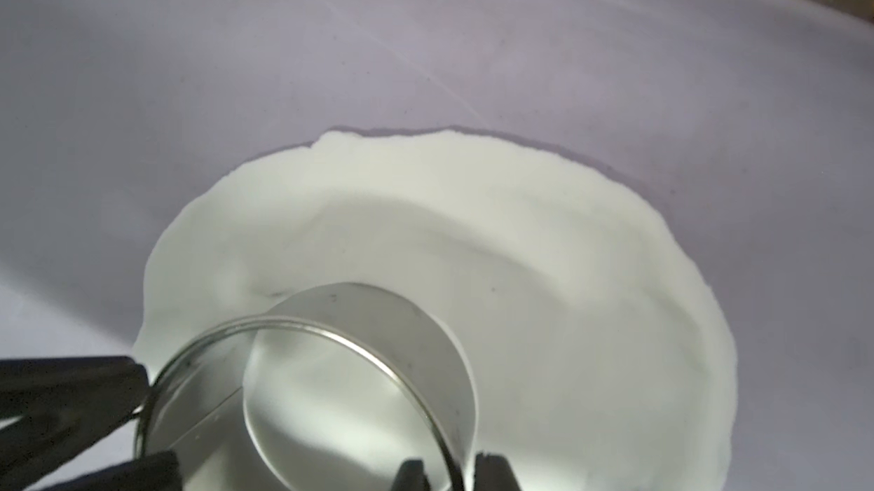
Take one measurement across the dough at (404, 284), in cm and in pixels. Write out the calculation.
Real span ≈ 15.1 cm
Opposite edges: (198, 198), (732, 422)
Apparent span = √((732 − 198)² + (422 − 198)²) = 579 px
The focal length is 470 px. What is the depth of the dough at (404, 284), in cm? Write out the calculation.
Distance from the camera = focal length × real span / apparent span = 470 × 15.1 / 579 = 12.3 cm
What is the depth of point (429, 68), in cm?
12.1
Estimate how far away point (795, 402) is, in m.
0.11
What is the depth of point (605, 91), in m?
0.11
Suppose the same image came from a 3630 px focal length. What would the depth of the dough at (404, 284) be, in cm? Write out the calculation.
Distance from the camera = focal length × real span / apparent span = 3630 × 15.1 / 579 = 94.7 cm
